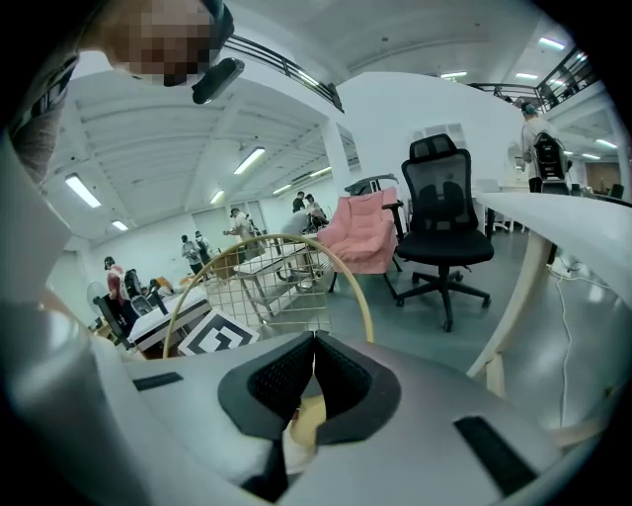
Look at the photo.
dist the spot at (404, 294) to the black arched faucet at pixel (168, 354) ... not found
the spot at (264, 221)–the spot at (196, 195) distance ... 8.1 feet
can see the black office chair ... yes
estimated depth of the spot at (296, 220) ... 7.6 feet
